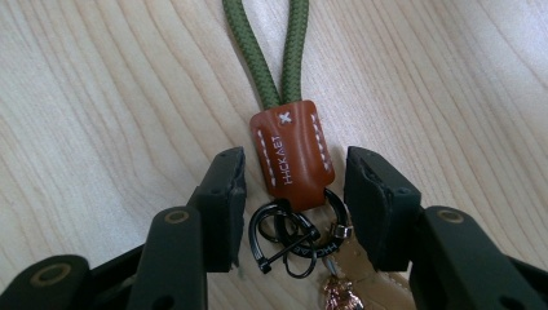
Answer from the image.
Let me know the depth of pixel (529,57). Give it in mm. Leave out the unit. 116
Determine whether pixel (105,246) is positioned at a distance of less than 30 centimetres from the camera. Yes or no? yes
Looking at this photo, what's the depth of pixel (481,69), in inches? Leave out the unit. 4.5
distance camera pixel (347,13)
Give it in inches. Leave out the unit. 4.4
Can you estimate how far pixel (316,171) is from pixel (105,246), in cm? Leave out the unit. 8.8
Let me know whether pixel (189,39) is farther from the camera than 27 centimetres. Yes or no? no
